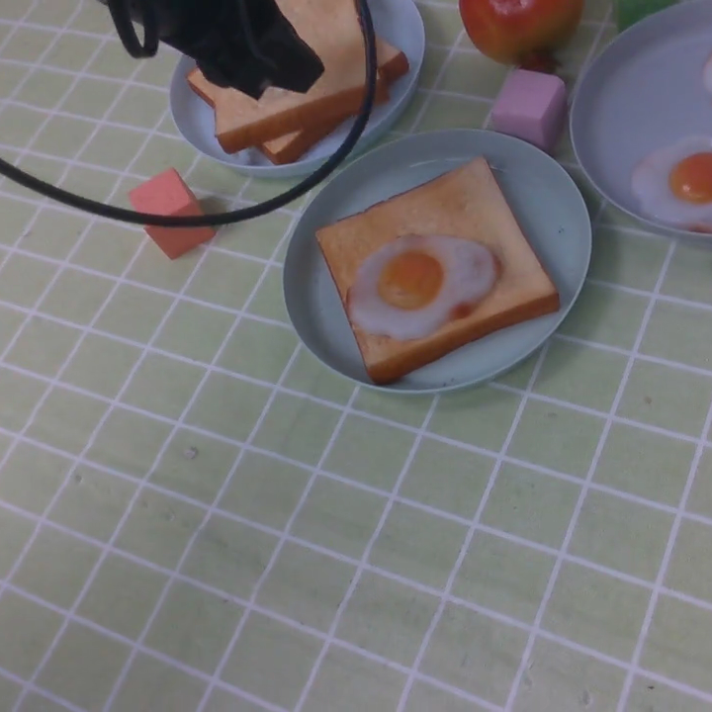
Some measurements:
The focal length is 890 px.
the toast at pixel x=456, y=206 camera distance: 0.542 m.
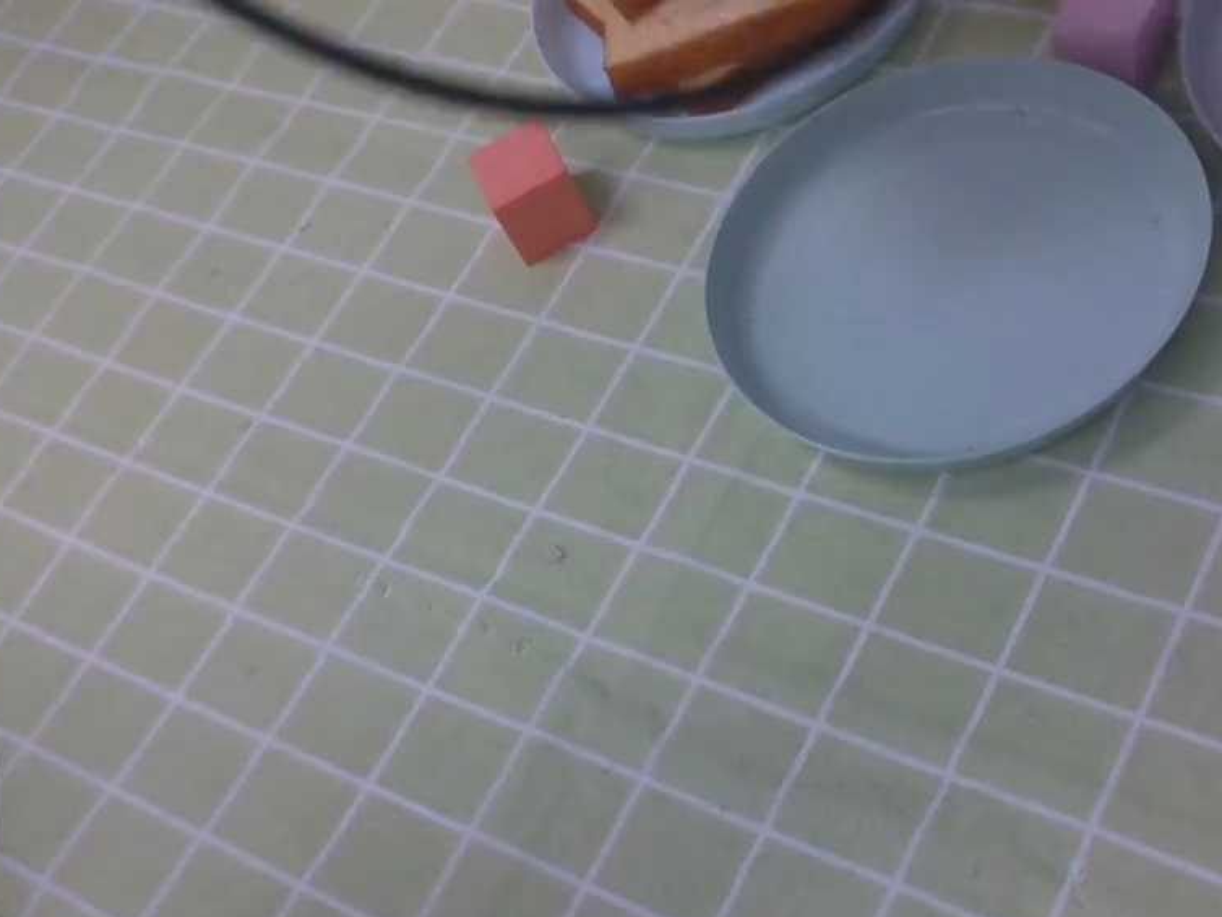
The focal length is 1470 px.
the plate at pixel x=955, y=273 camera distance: 0.557 m.
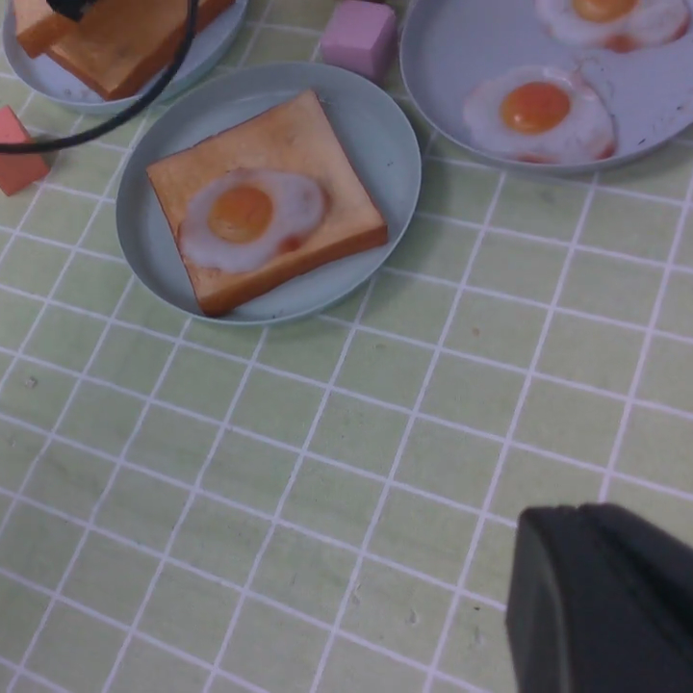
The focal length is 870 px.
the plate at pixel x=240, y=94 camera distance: 0.570 m.
